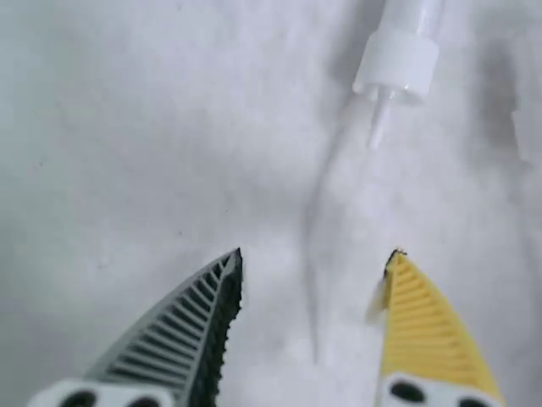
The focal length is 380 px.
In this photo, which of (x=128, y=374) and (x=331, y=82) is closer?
(x=128, y=374)

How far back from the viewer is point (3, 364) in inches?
6.34

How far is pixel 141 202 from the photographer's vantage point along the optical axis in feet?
0.479

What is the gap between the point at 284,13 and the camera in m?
0.132

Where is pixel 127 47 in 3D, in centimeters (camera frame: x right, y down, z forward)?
(-5.2, -5.7, 13.8)

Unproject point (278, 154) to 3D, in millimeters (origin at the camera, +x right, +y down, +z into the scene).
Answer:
(2, -19, 139)

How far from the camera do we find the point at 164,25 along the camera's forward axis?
135mm

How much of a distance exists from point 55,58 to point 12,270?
0.085 meters

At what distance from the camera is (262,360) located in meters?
0.151

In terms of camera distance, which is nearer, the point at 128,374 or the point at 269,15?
the point at 128,374

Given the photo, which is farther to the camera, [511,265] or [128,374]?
[511,265]

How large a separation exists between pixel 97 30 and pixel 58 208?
0.068 metres

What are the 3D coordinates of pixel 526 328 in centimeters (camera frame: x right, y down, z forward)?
(9.4, 4.5, 14.2)

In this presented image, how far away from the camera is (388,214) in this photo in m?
0.139

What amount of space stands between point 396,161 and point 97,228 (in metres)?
0.115

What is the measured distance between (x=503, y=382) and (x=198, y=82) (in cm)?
15.9

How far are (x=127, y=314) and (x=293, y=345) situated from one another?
0.067 metres

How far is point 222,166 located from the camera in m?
0.141

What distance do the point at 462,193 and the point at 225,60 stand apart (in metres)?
0.096

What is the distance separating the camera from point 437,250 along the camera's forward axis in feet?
0.458

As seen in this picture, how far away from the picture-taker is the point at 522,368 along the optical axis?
14.4 centimetres
